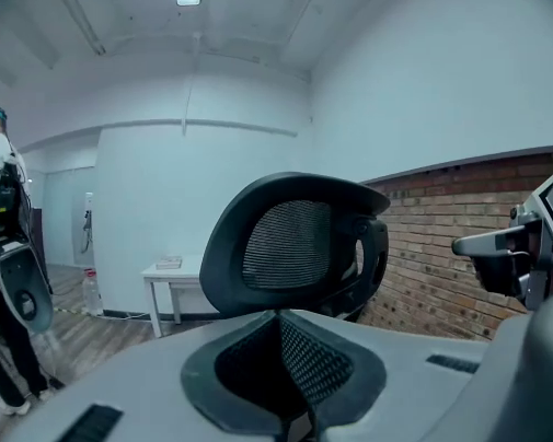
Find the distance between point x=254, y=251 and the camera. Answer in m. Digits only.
0.19

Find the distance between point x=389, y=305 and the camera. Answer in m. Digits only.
1.00

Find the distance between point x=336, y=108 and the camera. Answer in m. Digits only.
1.43

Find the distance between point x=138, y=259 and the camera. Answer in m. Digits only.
1.40

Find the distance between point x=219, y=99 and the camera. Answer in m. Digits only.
1.55

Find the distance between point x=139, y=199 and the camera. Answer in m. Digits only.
1.39

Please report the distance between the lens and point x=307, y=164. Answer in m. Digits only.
1.90

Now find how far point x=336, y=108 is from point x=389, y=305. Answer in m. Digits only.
1.80

